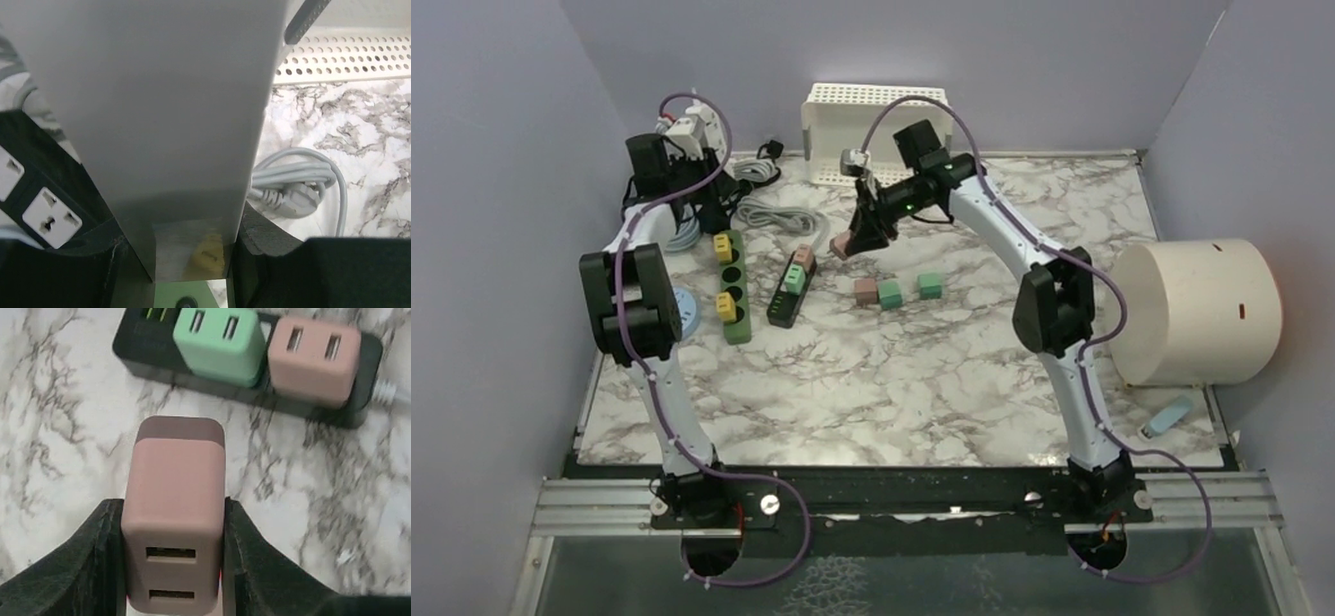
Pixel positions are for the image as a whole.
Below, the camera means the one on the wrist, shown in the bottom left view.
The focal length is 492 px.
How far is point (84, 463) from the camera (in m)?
0.328
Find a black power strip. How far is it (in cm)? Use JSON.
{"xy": [141, 351], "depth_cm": 30.2}
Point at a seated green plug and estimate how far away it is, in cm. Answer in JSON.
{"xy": [220, 341], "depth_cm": 24.1}
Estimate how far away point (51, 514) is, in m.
0.324
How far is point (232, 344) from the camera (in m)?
0.239
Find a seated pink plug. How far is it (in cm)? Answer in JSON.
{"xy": [314, 360], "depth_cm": 22.6}
